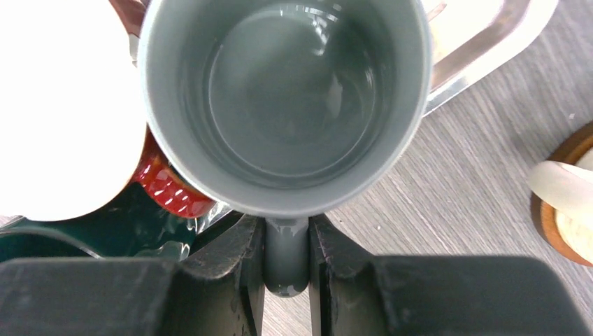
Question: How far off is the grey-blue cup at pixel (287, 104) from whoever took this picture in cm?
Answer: 14.0cm

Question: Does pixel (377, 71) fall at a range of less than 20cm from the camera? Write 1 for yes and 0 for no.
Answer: 1

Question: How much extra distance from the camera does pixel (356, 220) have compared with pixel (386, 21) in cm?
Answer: 10.5cm

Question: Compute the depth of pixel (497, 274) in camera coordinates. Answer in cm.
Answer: 3.2cm

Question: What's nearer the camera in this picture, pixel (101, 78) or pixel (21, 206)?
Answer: pixel (101, 78)

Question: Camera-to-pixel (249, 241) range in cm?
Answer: 9.3cm

